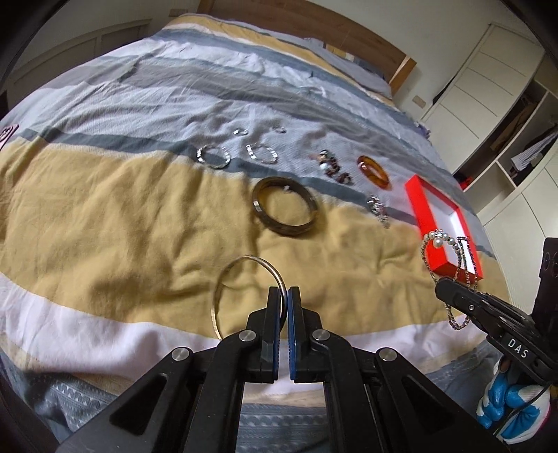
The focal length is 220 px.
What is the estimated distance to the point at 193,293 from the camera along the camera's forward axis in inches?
5.94

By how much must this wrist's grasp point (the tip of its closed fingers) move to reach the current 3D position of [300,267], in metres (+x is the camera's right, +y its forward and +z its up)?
(0.015, 0.057, 0.009)

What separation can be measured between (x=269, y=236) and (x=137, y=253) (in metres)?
0.119

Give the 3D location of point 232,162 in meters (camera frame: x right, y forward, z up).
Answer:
(-0.061, 0.239, 0.089)

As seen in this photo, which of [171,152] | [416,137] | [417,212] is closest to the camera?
[171,152]

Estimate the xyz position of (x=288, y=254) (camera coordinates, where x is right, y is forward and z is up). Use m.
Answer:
(0.004, 0.193, -0.016)

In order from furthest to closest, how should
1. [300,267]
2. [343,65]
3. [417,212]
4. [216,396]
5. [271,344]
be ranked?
[343,65] > [417,212] > [300,267] > [271,344] > [216,396]

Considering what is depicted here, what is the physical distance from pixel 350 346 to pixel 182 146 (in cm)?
25.5

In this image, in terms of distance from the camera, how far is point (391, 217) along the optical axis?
12.39 inches

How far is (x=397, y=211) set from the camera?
0.334 meters

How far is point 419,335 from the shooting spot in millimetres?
210

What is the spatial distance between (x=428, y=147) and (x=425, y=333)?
3.507 ft

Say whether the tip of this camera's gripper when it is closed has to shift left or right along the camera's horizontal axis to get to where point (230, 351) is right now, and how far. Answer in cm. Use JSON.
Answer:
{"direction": "left", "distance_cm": 2.0}

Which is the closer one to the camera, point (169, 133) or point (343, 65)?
point (169, 133)

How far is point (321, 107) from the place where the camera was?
0.479m

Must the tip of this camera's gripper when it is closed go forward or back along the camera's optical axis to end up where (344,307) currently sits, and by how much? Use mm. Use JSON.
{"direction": "forward", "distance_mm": 51}

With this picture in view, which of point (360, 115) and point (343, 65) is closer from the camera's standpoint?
point (360, 115)

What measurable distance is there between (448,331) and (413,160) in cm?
53.7

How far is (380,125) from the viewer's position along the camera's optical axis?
25.43 inches

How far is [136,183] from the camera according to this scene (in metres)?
0.172

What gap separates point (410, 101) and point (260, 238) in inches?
91.80

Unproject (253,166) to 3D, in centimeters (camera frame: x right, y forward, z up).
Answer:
(-3.7, 24.8, 8.6)

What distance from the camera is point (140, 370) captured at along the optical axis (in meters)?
0.104

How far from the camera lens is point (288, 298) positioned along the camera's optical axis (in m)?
0.110

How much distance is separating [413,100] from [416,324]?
7.552 feet

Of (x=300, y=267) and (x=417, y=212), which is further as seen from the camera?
(x=417, y=212)

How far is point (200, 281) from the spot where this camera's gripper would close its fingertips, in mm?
69
